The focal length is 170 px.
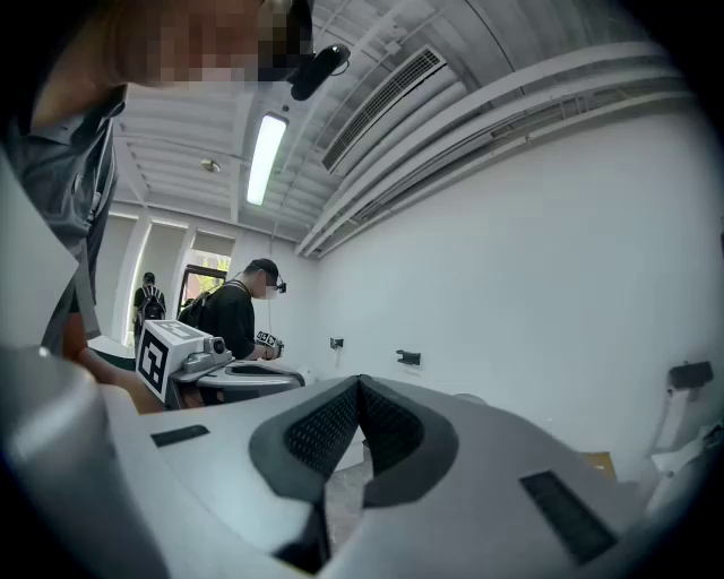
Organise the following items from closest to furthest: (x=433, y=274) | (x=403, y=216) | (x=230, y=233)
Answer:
(x=433, y=274) < (x=403, y=216) < (x=230, y=233)

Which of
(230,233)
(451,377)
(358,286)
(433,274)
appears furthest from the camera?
(230,233)

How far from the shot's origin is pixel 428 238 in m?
1.34

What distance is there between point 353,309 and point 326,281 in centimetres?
97.4

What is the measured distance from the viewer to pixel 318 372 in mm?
2444

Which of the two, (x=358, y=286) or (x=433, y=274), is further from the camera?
(x=358, y=286)

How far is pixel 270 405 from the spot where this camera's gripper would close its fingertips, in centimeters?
5.4

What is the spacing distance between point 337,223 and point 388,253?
0.80 meters

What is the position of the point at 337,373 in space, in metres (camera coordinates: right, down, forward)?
(-0.296, 1.052, 2.023)

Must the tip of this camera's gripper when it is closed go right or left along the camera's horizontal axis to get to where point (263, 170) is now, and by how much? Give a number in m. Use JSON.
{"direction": "left", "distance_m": 0.890}

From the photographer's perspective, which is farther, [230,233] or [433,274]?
[230,233]

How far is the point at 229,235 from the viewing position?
2292mm

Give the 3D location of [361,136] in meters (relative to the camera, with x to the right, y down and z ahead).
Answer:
(0.002, -1.151, 1.019)

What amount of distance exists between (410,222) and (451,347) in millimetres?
1159

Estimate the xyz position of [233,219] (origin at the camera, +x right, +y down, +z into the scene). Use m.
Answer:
(-1.926, -1.068, 2.125)

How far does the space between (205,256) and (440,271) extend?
320.9 cm

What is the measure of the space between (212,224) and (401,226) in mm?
2864

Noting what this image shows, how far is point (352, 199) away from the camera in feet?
5.76

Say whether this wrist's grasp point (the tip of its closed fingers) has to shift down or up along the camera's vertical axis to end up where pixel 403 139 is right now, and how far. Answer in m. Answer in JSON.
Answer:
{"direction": "up", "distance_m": 1.152}

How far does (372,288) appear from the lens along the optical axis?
180.0 cm

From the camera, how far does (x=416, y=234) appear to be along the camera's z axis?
1.45 metres

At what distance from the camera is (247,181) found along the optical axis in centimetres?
164.2

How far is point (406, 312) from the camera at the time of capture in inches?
54.56

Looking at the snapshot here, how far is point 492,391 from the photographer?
75.3 centimetres

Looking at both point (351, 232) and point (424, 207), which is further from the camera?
point (351, 232)

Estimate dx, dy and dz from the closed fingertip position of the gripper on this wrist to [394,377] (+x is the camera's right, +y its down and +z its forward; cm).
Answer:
(28.8, 68.5, 124.3)

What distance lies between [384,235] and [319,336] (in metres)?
1.80
